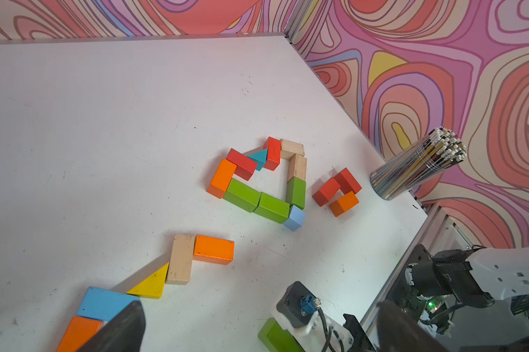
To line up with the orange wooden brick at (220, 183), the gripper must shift left.
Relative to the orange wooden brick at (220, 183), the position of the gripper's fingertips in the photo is lower.
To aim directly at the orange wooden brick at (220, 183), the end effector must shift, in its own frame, down.
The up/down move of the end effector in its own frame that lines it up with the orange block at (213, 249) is 152 mm down.
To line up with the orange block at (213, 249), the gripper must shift left.
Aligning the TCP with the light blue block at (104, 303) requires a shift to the left.
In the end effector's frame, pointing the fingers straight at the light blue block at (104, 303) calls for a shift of 177 mm left and 151 mm down.
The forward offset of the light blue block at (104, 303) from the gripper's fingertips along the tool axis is 119 mm.
